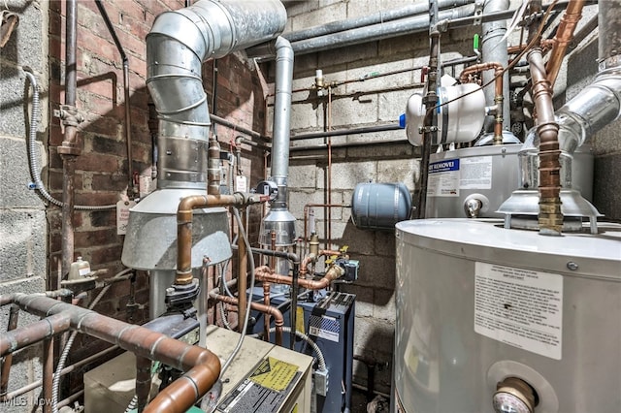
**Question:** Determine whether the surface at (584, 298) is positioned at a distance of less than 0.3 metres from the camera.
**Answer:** no

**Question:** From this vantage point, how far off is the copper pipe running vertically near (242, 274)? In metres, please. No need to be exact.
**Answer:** 1.3 metres

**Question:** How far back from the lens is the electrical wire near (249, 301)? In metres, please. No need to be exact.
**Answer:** 1.2 metres

